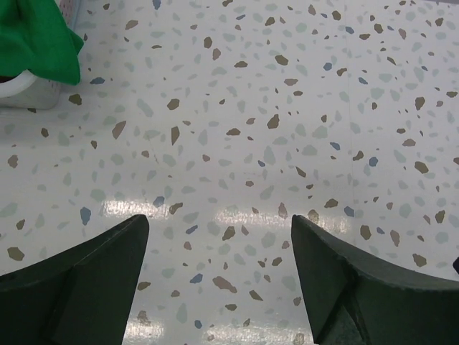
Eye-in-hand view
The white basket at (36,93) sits 0.301 m from the gripper's fingertips.
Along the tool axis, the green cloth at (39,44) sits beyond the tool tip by 0.190 m.
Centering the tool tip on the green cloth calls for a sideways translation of 0.178 m left.
